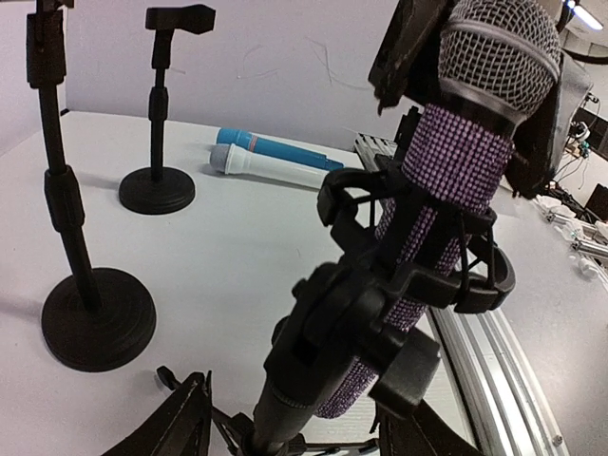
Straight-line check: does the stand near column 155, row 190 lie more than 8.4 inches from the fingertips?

Yep

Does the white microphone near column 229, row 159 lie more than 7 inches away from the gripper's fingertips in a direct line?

Yep

